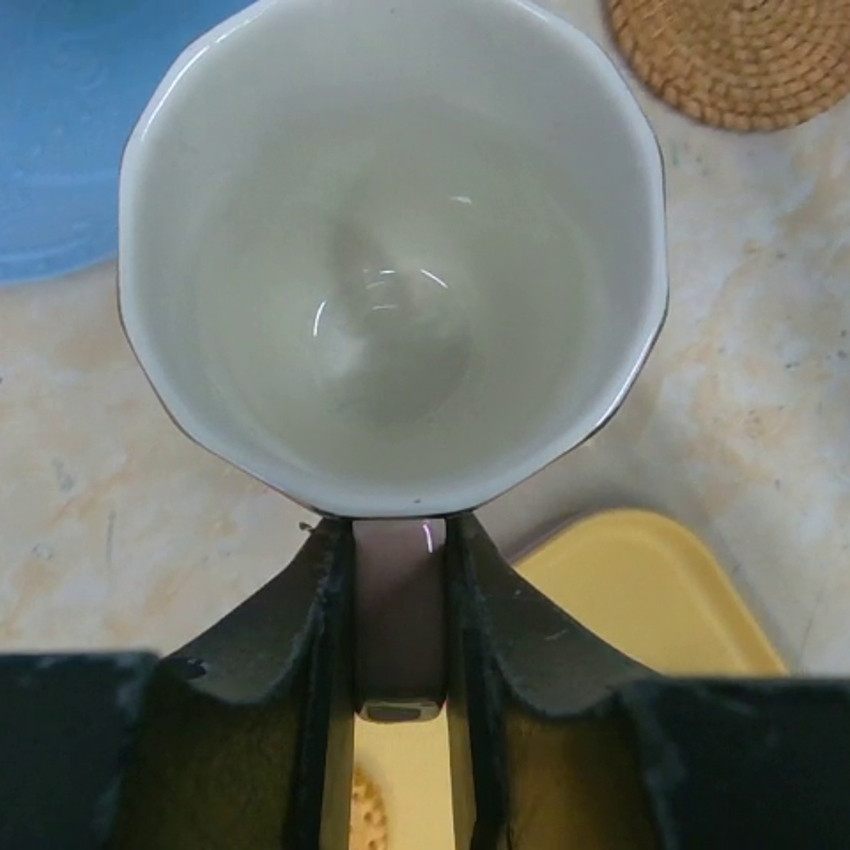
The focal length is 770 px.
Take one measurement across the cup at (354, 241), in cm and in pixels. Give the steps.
Physical span: about 8.0 cm
Edge pixels: (157, 92), (599, 427)
Span in pixels = sqrt((599 - 157)^2 + (427 - 92)^2) = 555 px
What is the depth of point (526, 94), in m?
0.120
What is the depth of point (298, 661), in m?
0.076
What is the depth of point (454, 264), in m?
0.146
